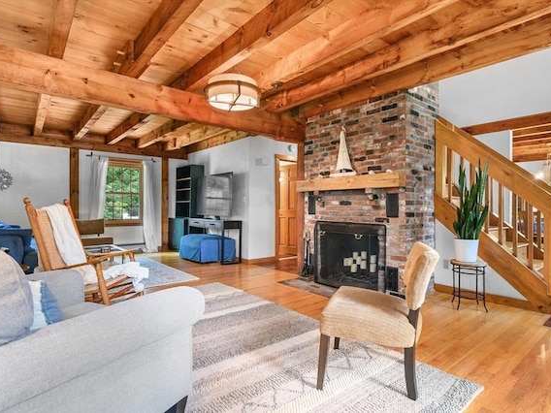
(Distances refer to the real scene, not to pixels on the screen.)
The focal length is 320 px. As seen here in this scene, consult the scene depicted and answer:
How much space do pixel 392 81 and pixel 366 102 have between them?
16.9 inches

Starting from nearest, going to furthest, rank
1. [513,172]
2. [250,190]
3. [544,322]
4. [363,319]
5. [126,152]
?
[363,319] < [544,322] < [513,172] < [250,190] < [126,152]

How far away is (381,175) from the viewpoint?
358cm

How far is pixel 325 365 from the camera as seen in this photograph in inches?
70.8

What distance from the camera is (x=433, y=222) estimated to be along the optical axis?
3.93m

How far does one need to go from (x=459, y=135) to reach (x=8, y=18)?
15.1 feet

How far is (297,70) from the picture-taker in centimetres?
313

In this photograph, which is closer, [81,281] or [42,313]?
[42,313]

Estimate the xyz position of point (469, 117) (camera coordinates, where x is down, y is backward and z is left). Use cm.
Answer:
(-137, -486, -299)

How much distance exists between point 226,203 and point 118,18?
3860 millimetres

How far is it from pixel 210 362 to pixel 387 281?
7.52 feet

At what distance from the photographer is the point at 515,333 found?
2593 mm

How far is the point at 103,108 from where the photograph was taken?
4.41m

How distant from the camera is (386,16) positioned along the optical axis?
7.64 feet

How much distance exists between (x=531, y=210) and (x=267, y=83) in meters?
3.17

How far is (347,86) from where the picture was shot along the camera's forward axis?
12.2ft

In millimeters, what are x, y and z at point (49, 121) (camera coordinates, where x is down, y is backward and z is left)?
(-1584, -6040, 4197)

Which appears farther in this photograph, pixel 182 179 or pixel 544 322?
pixel 182 179

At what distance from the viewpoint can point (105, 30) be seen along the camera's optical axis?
280cm

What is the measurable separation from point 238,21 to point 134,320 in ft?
7.93

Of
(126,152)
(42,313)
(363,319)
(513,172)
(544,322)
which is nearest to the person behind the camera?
(42,313)

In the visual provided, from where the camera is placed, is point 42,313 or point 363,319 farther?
point 363,319

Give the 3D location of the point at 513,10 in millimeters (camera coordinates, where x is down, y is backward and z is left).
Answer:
(-1410, -2251, -1711)
